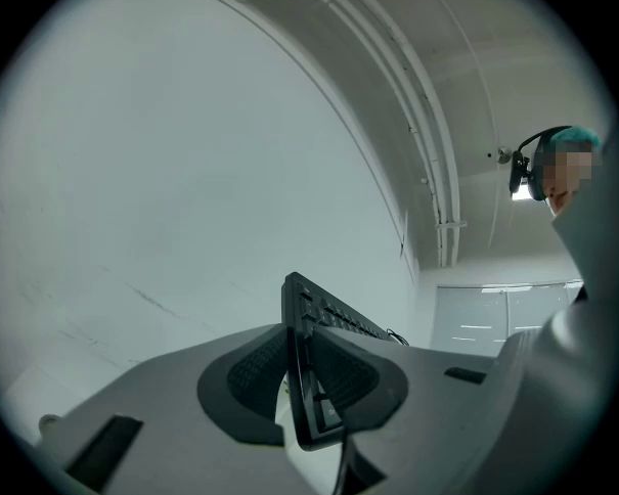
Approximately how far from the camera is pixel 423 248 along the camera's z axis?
8.467ft

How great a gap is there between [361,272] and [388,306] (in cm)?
54.7

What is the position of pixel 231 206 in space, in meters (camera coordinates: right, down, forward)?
(-0.184, -0.099, 0.336)

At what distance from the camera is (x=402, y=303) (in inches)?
55.01

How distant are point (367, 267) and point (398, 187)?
55.94 inches

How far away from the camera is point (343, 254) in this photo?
2.127 feet

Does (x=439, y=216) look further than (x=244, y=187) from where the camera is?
Yes

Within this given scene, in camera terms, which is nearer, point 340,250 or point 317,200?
point 317,200

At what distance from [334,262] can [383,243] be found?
23.86 inches

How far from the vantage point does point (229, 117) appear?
0.328 metres

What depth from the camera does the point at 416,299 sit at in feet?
6.859

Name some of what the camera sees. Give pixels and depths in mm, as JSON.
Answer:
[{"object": "keyboard", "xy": [307, 310], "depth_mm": 116}]

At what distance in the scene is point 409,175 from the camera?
88.24 inches

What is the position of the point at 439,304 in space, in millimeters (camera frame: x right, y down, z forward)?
(2010, 870, 1909)

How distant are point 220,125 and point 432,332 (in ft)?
9.509

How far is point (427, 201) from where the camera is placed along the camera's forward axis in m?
2.344

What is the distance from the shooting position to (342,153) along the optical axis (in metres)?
0.730

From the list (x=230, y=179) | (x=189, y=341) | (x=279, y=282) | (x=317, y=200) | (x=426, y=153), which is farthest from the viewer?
(x=426, y=153)
